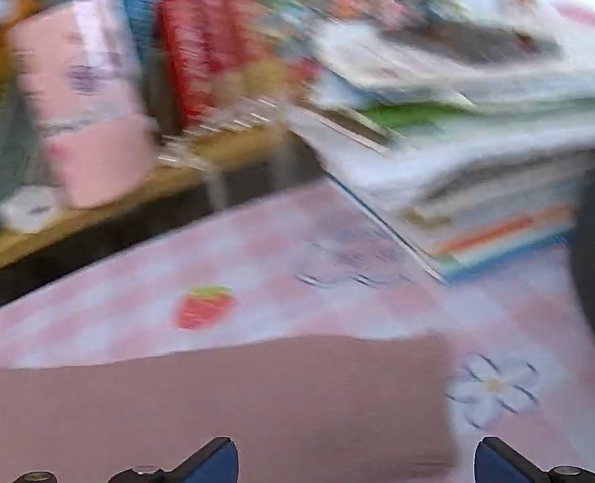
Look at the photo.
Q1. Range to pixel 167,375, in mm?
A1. 257 mm

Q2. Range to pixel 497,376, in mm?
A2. 209 mm

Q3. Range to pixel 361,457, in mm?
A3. 189 mm

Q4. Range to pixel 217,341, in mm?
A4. 276 mm

